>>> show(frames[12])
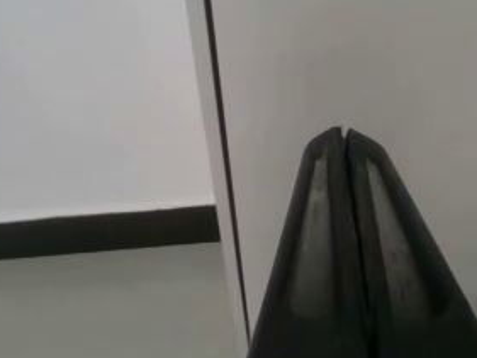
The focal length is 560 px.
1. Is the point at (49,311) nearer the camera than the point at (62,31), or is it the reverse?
The point at (62,31).
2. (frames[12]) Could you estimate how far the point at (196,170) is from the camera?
29.1 in.
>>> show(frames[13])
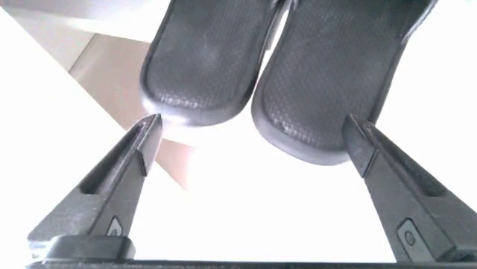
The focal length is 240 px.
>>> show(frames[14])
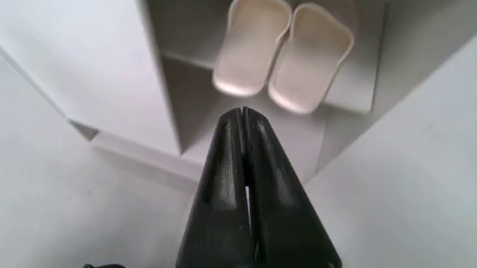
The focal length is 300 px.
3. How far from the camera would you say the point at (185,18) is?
18.2 in.
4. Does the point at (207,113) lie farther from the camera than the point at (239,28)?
Yes.
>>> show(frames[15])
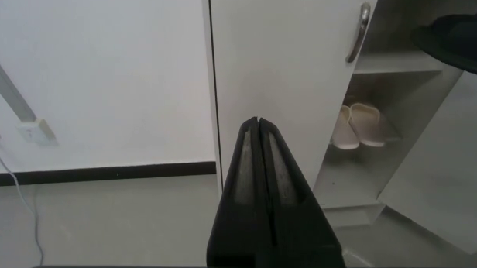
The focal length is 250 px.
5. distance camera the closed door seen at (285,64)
16.9 in.
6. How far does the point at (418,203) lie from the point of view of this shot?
28.2 in.
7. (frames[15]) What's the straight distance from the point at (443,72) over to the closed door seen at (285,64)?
15.7 in.
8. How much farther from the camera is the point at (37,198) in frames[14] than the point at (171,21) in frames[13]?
20.6 in.
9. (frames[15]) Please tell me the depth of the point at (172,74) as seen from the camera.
29.2 in.
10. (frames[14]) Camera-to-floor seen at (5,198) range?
27.7 in.
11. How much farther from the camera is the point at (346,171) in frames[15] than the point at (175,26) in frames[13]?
27.8 in.
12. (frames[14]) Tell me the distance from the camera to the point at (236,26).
17.1 in.
